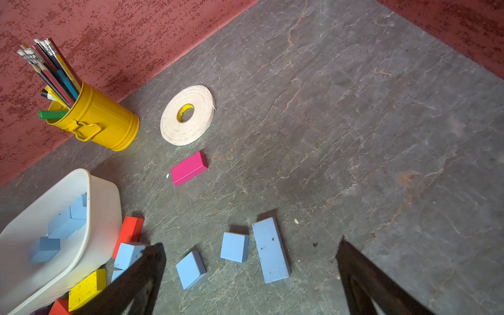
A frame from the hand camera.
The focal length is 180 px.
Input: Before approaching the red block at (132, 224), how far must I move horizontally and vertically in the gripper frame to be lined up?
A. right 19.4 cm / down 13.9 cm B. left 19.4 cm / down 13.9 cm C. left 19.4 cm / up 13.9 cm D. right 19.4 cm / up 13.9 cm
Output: B. left 19.4 cm / down 13.9 cm
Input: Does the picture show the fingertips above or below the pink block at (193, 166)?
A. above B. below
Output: B. below
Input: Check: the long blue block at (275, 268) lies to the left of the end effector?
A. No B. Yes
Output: A. No
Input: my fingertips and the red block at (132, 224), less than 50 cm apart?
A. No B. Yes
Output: B. Yes
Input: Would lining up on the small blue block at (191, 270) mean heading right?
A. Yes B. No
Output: B. No
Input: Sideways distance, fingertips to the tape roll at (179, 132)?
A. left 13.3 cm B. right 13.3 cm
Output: A. left 13.3 cm
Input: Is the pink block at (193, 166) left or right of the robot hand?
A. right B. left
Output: B. left
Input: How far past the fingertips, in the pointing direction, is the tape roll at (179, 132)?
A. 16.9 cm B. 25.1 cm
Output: B. 25.1 cm
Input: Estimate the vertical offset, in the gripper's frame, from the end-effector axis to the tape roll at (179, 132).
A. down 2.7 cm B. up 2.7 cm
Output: A. down 2.7 cm
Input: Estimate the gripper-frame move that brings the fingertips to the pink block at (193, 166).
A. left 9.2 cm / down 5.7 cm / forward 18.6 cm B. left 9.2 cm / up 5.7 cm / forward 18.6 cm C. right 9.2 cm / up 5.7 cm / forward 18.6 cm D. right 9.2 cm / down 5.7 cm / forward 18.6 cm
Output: A. left 9.2 cm / down 5.7 cm / forward 18.6 cm
